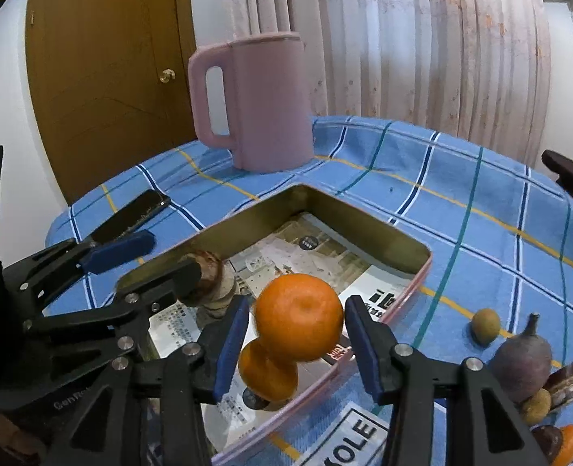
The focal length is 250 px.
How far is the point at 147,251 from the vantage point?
0.518 ft

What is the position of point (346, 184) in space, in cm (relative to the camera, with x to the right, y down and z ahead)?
(8.1, -6.5, 32.4)

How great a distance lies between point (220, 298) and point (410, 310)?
0.143 meters

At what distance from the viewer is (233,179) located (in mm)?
368

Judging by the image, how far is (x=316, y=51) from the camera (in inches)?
30.33

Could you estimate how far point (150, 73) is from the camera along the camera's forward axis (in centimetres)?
73.9

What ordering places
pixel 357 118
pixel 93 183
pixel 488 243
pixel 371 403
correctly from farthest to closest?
pixel 93 183, pixel 357 118, pixel 488 243, pixel 371 403

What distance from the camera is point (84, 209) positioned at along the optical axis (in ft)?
1.051

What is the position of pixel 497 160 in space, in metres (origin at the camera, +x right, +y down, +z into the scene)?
(0.292, -0.103, 0.244)

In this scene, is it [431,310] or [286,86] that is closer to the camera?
[431,310]

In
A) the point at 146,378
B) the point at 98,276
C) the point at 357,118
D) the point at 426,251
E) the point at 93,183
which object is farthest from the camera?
the point at 93,183

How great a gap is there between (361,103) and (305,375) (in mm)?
1093

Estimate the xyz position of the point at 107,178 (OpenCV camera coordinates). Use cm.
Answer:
(-77.4, -23.4, 85.3)

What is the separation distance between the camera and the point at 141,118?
2.689 feet

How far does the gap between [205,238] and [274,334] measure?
128 millimetres

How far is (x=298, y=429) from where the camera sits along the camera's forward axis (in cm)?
11.5

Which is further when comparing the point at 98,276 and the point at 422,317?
the point at 98,276

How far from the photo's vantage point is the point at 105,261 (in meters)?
0.132

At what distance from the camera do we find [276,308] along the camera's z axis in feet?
0.339

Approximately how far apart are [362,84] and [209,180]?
2.920 feet

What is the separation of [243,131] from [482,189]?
0.349 meters

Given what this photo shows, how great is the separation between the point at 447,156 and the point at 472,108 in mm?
1232

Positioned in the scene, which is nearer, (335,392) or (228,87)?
(335,392)
